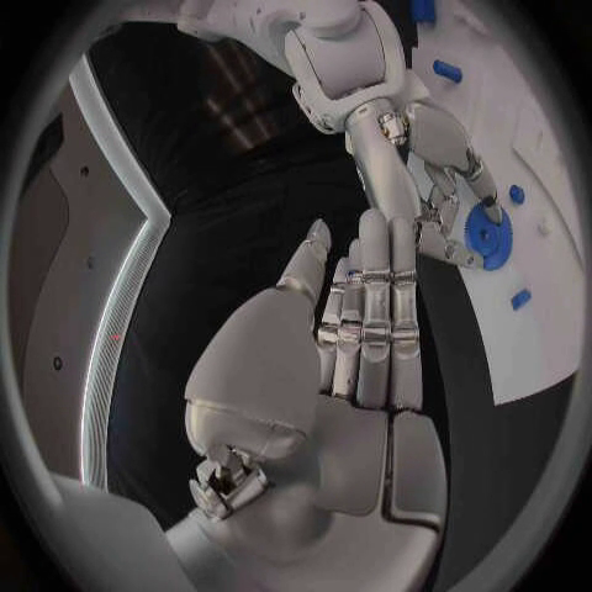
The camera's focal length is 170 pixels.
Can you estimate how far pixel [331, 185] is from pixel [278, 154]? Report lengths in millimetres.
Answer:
569 millimetres
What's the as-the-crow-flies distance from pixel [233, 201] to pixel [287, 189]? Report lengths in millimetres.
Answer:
441 millimetres
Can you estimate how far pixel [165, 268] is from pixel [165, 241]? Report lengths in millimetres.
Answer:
350 millimetres
